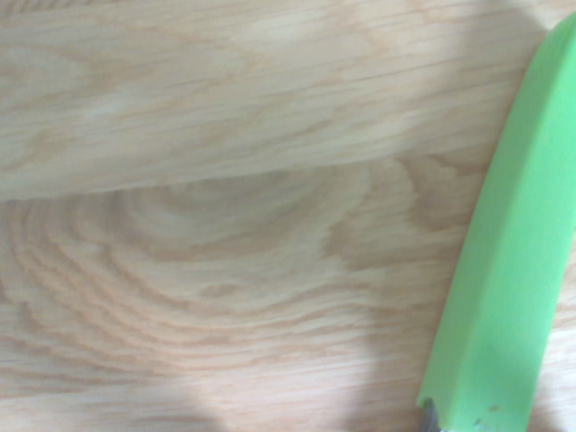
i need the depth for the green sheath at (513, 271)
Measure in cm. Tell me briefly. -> The range from the camera to the green sheath at (513, 271) is 13.1 centimetres.
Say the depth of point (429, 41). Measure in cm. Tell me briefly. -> The distance between the lens and point (429, 41) is 15.3 centimetres.
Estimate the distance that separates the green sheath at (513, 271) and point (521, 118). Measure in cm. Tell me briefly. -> Between the green sheath at (513, 271) and point (521, 118), the distance is 4.0 centimetres.
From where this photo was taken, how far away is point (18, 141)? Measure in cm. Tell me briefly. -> Measured from the camera, point (18, 141) is 14.9 centimetres away.
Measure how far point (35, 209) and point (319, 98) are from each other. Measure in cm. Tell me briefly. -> Measured in 3D, the distance from point (35, 209) to point (319, 98) is 8.0 centimetres.
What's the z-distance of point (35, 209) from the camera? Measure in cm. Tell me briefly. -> Looking through the camera, point (35, 209) is about 14.9 centimetres away.
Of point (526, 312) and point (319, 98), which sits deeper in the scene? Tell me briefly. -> When point (526, 312) and point (319, 98) are compared by camera distance, the farther is point (319, 98).
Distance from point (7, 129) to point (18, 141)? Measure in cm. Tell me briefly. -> The real-world distance between point (18, 141) and point (7, 129) is approximately 0.4 centimetres.
